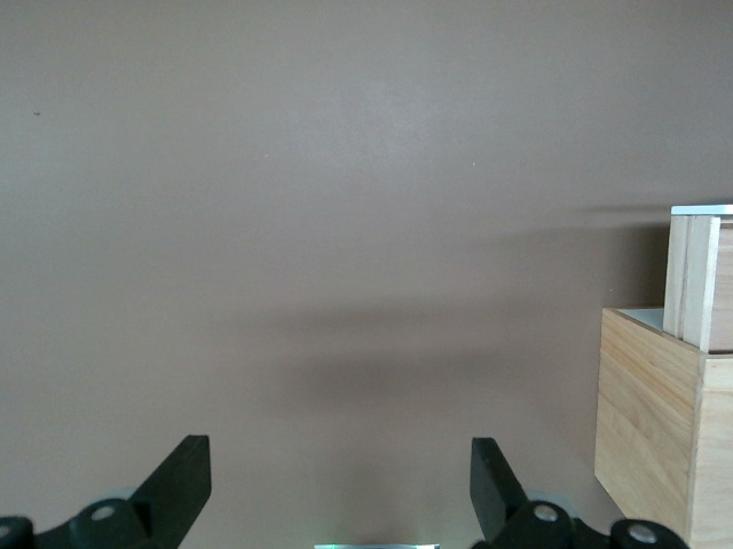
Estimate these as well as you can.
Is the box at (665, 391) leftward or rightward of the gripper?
Right.

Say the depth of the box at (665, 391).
46.4 cm.

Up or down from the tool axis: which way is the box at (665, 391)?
Down.

